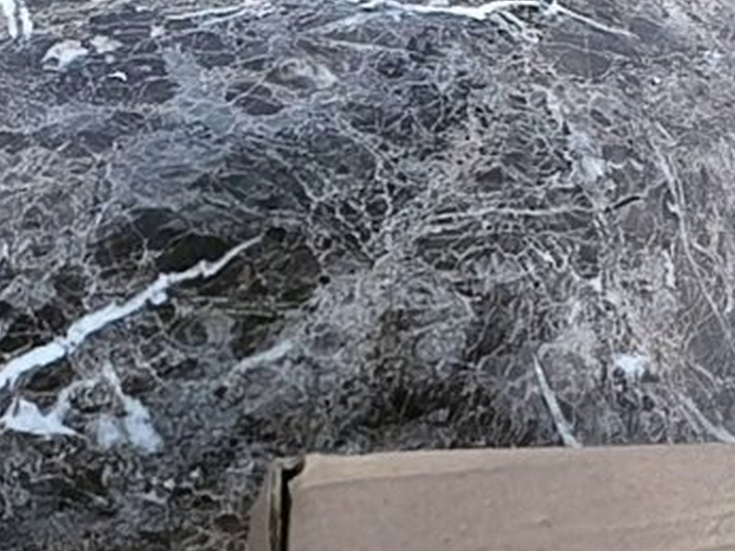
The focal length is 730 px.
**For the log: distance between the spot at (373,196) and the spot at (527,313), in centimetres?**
6.4 centimetres.

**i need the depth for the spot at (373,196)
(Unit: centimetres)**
24.2 centimetres.

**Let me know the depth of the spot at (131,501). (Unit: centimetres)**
17.9 centimetres.

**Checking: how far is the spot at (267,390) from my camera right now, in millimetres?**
203 millimetres.

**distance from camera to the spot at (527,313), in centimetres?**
23.9 centimetres.

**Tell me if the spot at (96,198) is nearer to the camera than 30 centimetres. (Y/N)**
Y.

